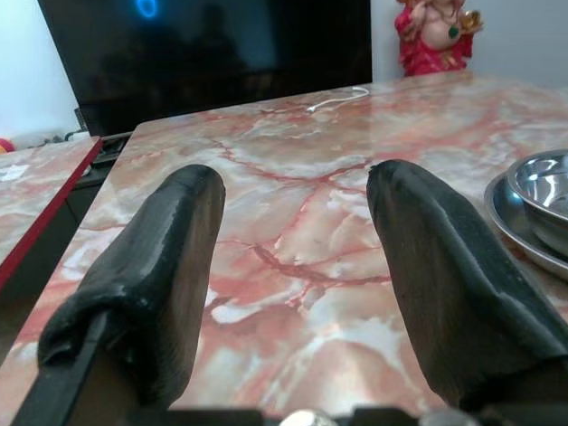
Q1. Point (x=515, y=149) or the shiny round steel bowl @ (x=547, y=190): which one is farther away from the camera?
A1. point (x=515, y=149)

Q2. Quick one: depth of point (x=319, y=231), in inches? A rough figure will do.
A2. about 14 in

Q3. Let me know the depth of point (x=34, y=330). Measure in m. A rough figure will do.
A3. about 0.29 m

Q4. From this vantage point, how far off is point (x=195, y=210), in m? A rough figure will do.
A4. about 0.07 m

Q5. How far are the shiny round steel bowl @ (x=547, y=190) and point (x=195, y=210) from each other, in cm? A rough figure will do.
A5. about 34 cm

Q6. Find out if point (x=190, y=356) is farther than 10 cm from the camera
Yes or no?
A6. no

